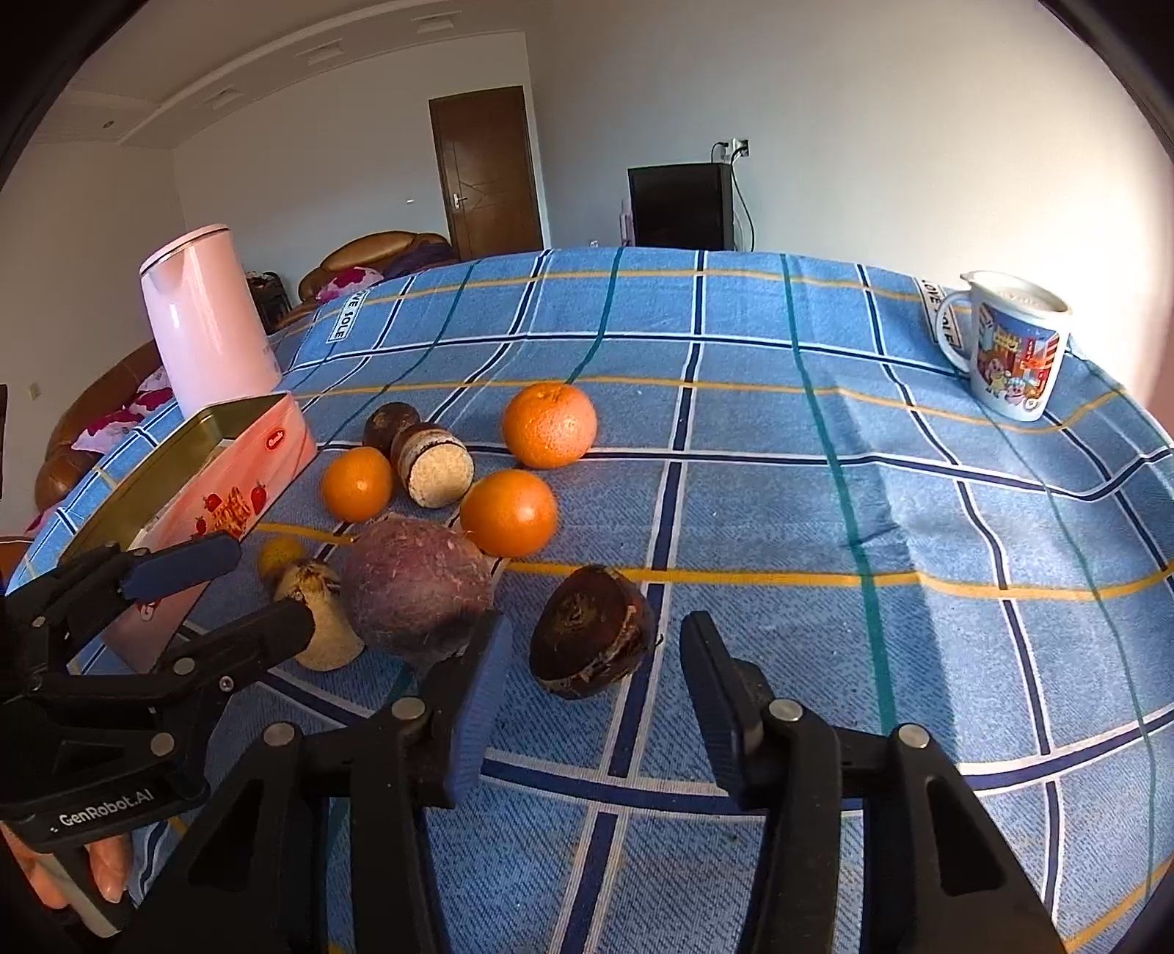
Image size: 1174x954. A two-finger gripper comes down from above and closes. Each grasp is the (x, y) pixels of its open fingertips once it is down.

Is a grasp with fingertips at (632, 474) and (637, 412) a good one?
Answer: No

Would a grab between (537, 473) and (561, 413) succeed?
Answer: Yes

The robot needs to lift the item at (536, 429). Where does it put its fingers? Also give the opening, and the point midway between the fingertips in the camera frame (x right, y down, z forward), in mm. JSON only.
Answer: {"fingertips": [[495, 433], [618, 436]], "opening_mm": 66, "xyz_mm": [-19, -36, 227]}

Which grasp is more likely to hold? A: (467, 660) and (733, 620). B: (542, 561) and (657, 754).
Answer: B

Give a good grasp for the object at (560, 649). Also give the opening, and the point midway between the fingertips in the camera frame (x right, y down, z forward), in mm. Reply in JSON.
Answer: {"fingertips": [[557, 766], [617, 553]], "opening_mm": 80, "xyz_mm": [0, 44, 135]}

